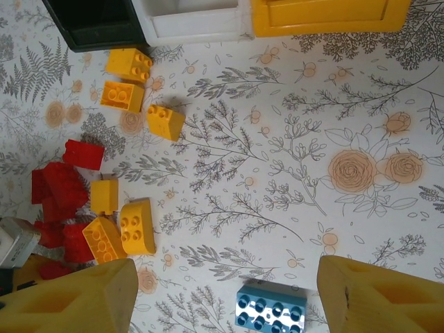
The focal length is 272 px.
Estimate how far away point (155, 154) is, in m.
0.327
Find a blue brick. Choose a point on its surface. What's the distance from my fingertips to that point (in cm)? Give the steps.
Where the fingertips would meet: pixel (227, 269), depth ≈ 9.3 cm
Blue brick: pixel (271, 307), depth ≈ 24.4 cm
Forward = object depth - fingertip depth = 24.4 - 9.3 = 15.1 cm
Right of the fingertips ≈ 4.2 cm
Down from the fingertips ≈ 9.3 cm
Straight-line distance = √(forward² + right² + down²) = √(15.1² + 4.2² + 9.3²) = 18.2 cm
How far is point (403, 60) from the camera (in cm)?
23.6
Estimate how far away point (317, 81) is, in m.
0.262
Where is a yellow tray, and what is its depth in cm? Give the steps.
Position in the image: (326, 17)
Edge pixels: (252, 18), (405, 18)
Size in the image = 405 - 252 = 153 px
True size ≈ 11.9 cm
Depth = focal length · true size / size in the image = 272 · 11.9 / 153 = 21.2 cm
